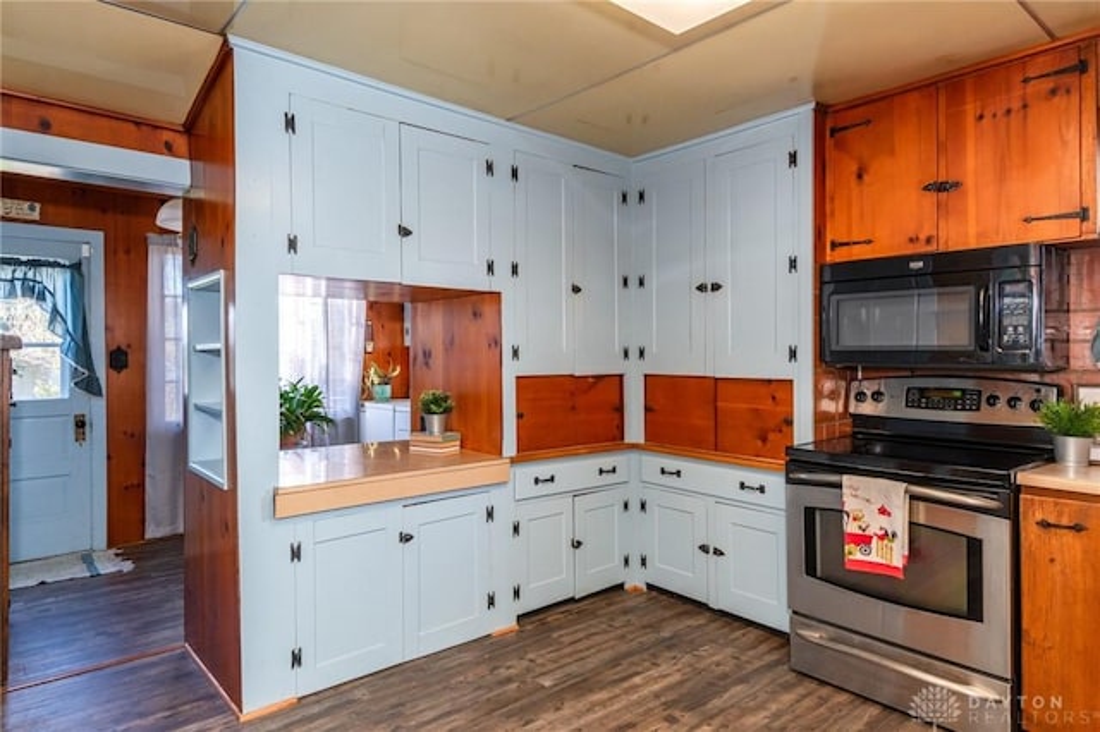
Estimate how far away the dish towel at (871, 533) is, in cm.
247.7
